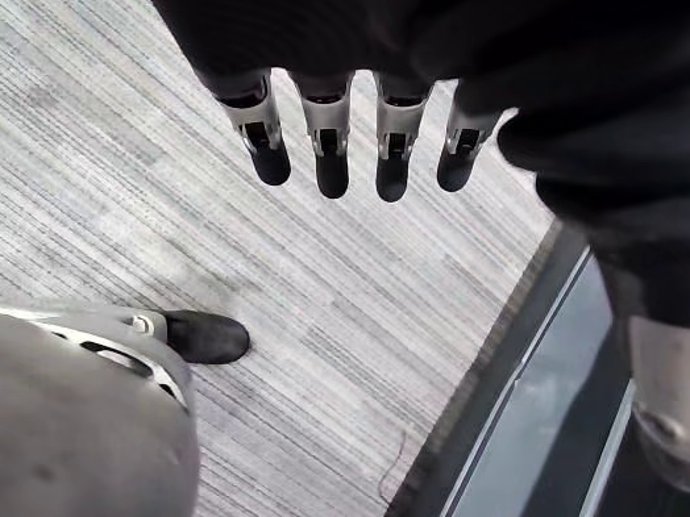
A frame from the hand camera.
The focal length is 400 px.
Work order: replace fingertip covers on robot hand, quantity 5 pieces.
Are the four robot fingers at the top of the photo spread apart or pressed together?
The four fingers are spread apart, with gaps between them.
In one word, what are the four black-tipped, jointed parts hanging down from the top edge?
Fingers
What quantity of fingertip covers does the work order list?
5 pieces
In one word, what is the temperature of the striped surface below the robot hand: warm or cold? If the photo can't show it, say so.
Unknown
Does the surface at (511, 259) or the floor at (117, 129) sit farther from the camera?
surface at (511, 259)
